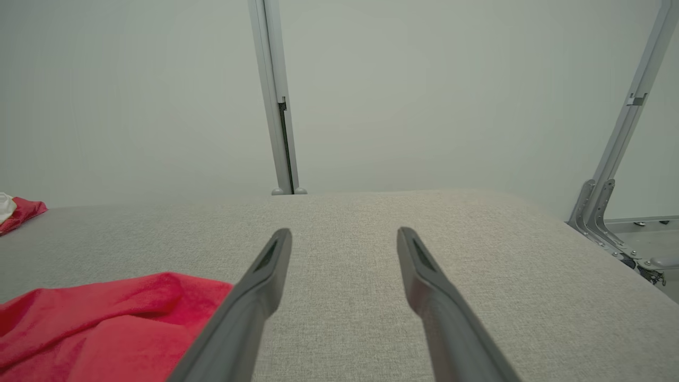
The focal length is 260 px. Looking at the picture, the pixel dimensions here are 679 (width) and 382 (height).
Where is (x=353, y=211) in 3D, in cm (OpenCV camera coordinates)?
(2.1, -0.1, 40.3)

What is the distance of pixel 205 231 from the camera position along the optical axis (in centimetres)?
35.6

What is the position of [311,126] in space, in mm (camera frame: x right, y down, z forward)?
(-81, -245, 743)

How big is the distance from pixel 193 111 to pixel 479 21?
0.776m

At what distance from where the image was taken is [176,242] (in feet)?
1.084

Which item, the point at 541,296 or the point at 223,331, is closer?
the point at 223,331

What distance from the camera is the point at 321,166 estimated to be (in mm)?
801

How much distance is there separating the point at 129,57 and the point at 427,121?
808 mm

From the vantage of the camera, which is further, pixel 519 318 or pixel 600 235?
pixel 600 235

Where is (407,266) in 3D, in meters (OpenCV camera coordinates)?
(0.023, 0.019, 0.091)

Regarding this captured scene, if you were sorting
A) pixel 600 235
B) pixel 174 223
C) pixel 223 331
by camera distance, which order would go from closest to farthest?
pixel 223 331
pixel 174 223
pixel 600 235

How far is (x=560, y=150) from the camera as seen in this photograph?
784 millimetres

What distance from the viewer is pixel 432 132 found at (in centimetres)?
75.6

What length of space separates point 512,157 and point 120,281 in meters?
0.950

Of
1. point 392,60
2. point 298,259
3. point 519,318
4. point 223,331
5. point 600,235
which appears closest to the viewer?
point 223,331

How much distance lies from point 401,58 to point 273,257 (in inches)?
28.60

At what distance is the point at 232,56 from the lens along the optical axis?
25.75 inches

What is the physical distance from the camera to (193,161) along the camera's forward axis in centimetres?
78.3

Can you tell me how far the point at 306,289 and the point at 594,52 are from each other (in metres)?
0.955

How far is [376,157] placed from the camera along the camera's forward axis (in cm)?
78.9

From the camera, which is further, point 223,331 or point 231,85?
point 231,85

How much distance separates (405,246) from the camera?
95 millimetres

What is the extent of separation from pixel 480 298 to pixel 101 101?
0.988m
